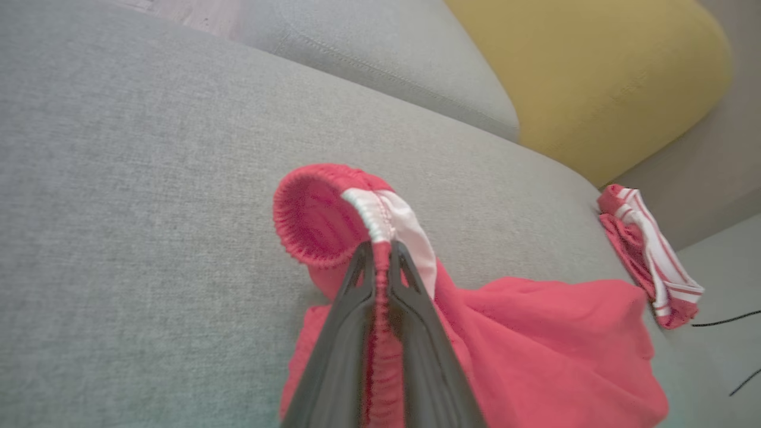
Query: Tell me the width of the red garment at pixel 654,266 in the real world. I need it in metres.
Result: 0.058 m
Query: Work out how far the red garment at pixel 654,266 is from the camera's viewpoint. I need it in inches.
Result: 14.0 in
